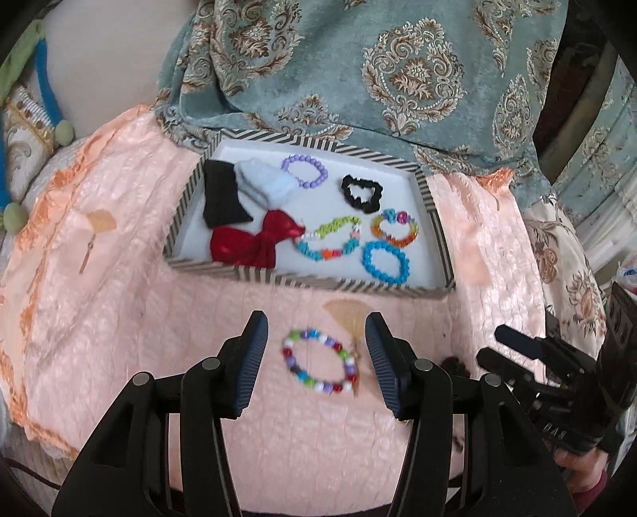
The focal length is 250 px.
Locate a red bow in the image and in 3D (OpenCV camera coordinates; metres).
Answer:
[254, 245], at (-0.063, -0.016, 0.250)

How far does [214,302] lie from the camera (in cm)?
23.4

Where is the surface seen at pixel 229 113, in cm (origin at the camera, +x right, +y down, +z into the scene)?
(-15.3, -26.4, 36.6)

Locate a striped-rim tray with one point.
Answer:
[306, 280]

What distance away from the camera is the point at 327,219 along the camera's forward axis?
31.3 cm

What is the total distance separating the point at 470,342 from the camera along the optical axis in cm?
24.9

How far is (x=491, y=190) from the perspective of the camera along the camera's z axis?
1.474 ft

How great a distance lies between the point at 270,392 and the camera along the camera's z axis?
201 millimetres

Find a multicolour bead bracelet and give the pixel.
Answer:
[318, 366]

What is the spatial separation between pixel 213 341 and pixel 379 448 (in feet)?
0.647

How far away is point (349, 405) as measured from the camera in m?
0.206

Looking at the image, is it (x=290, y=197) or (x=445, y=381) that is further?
(x=290, y=197)

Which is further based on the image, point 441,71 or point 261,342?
point 441,71

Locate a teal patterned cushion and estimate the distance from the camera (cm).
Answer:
[358,67], 32.8 cm

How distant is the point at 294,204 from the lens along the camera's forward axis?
31.5 cm

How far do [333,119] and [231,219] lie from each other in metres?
0.270

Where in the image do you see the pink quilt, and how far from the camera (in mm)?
(119, 318), 176 mm

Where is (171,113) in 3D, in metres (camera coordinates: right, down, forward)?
(-0.255, -0.262, 0.323)

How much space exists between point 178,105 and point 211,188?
0.235 m

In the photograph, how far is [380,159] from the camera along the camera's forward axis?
0.365 metres

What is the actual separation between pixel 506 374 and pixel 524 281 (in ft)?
1.107

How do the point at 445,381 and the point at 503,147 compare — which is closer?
the point at 445,381

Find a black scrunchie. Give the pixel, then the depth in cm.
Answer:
(361,192), 35.2 cm
